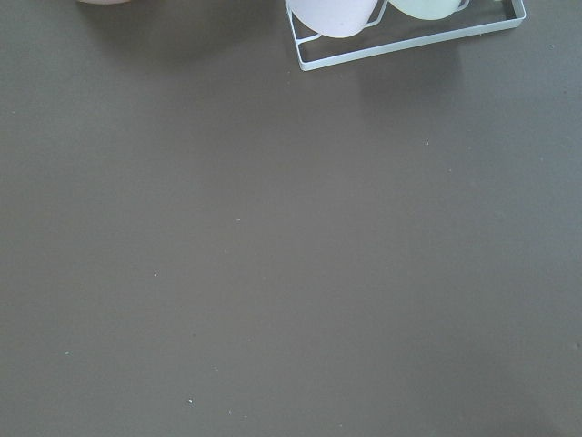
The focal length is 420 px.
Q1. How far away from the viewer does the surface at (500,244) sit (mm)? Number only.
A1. 398

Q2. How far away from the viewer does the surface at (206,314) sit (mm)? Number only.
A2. 398

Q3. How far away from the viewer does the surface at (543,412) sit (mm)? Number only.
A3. 376

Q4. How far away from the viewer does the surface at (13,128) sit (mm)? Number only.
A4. 430

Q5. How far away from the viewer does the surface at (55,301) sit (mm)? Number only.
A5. 404

